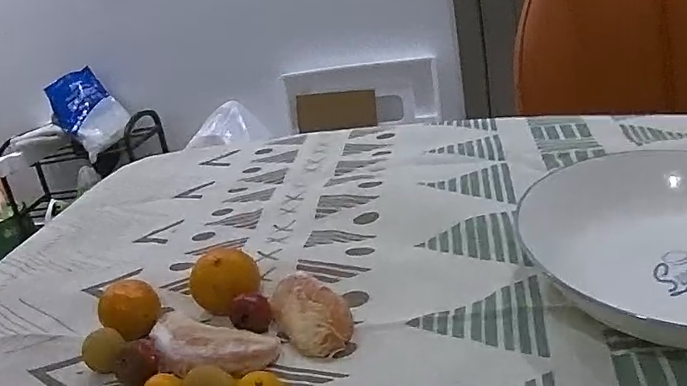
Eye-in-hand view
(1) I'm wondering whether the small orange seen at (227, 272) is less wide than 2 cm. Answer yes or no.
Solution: no
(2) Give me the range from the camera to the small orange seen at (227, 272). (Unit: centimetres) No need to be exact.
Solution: approximately 36 cm
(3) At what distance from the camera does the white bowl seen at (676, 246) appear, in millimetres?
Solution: approximately 351 mm
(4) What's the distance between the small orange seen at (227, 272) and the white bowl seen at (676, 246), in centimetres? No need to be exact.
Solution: approximately 27 cm
